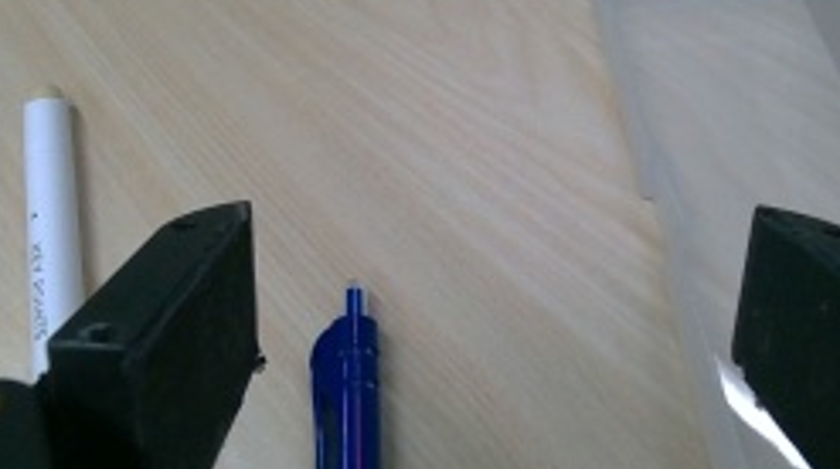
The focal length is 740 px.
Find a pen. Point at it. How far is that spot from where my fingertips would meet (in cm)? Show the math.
Where the fingertips would meet: pixel (482, 236), depth ≈ 11.2 cm
Pen: pixel (348, 348), depth ≈ 17.3 cm
Forward = object depth - fingertip depth = 17.3 - 11.2 = 6.1 cm
Right of the fingertips ≈ -2.6 cm
Down from the fingertips ≈ 3.0 cm
Straight-line distance = √(forward² + right² + down²) = √(6.1² + (-2.6)² + 3.0²) = 7.3 cm
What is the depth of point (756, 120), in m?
0.215
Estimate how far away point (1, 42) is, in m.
0.254
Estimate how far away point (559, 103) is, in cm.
22.3
